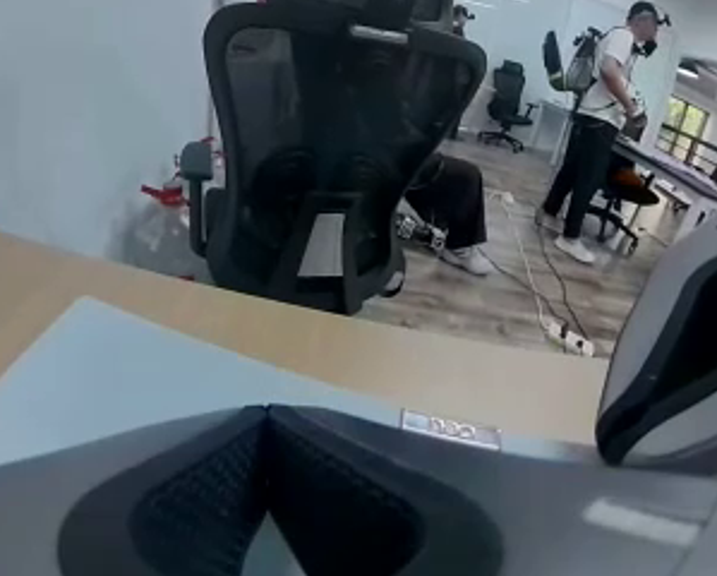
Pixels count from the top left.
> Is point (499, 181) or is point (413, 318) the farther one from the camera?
Point (499, 181).
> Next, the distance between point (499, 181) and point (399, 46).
133.6 inches.
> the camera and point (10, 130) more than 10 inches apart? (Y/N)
Y.
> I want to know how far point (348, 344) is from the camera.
11.6 inches.
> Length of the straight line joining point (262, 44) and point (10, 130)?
20.7 inches.
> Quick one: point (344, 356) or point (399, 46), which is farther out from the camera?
Point (399, 46).
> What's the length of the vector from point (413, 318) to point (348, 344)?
53.5 inches.
